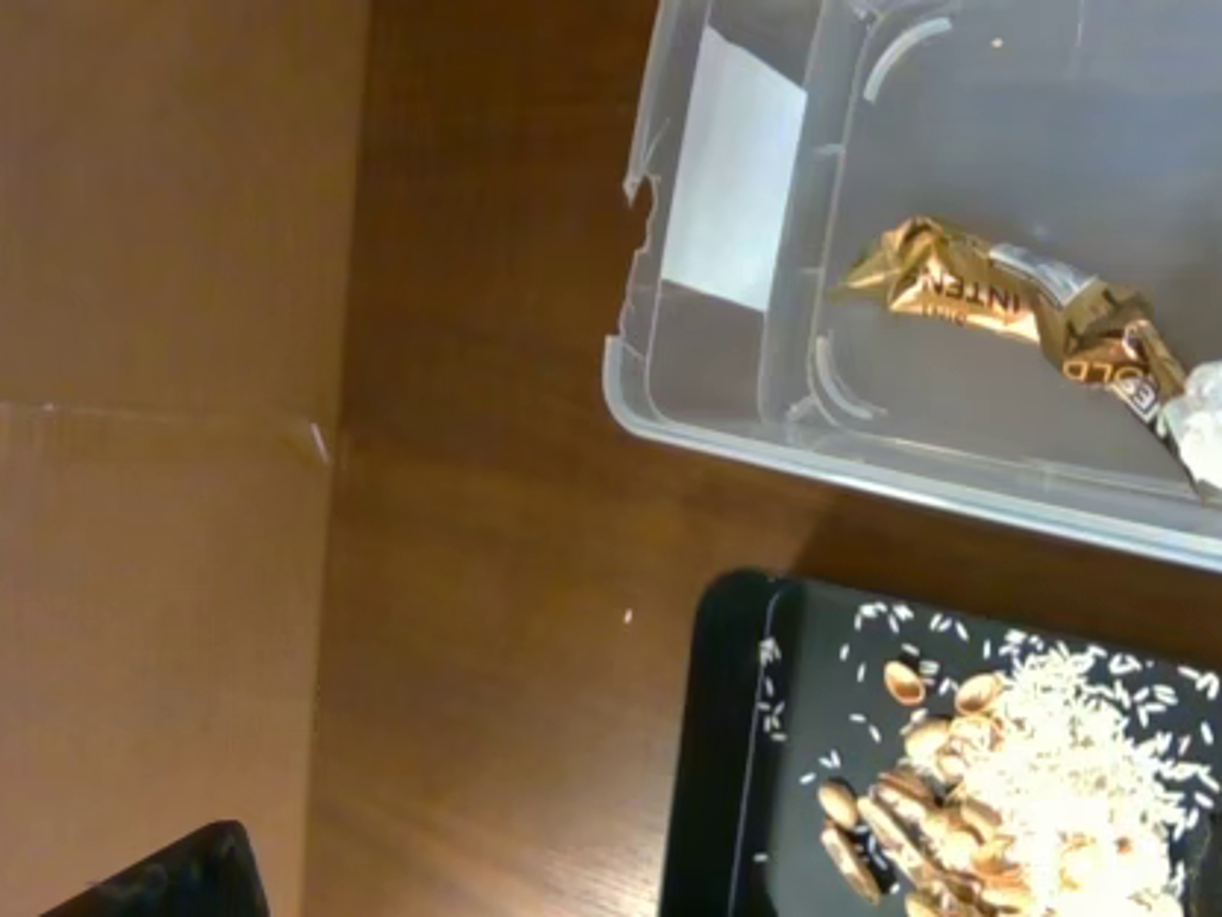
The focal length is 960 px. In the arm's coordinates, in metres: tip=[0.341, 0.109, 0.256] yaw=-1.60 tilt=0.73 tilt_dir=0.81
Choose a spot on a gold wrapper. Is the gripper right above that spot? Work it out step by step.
Gold wrapper: pixel (1011, 295)
Going straight down, the gripper lands at: (1166, 641)
Gap right in the picture ≈ -0.042 m
Gap up in the picture ≈ 0.112 m
Picture right, in the arm's axes = (cos(yaw), sin(yaw)) = (cos(-1.60), sin(-1.60)) = (-0.029, -1.000)
Picture up, in the arm's axes = (-sin(yaw), cos(yaw)) = (1.000, -0.029)
Move = gap right × picture right + gap up × picture up = -0.042 × (-0.029, -1.000) + 0.112 × (1.000, -0.029) = (0.113, 0.039) m
New position = tip + move = (0.341, 0.109) + (0.113, 0.039) = (0.454, 0.148) m
Distance to move = √(0.113² + 0.039²) = 0.120 m
Lined up (within 0.02 m)? 0.120 ≥ 0.02, so no
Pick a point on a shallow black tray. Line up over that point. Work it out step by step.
Shallow black tray: pixel (732, 768)
Going straight down, the gripper lands at: (1166, 641)
Gap right in the picture ≈ -0.165 m
Gap up in the picture ≈ -0.065 m
Picture right, in the arm's axes = (cos(yaw), sin(yaw)) = (cos(-1.60), sin(-1.60)) = (-0.029, -1.000)
Picture up, in the arm's axes = (-sin(yaw), cos(yaw)) = (1.000, -0.029)
Move = gap right × picture right + gap up × picture up = -0.165 × (-0.029, -1.000) + (-0.065) × (1.000, -0.029) = (-0.060, 0.167) m
New position = tip + move = (0.341, 0.109) + (-0.060, 0.167) = (0.281, 0.276) m
Distance to move = √((-0.060)² + 0.167²) = 0.177 m
Lined up to begin with (within 0.02 m)? 0.177 ≥ 0.02, so no
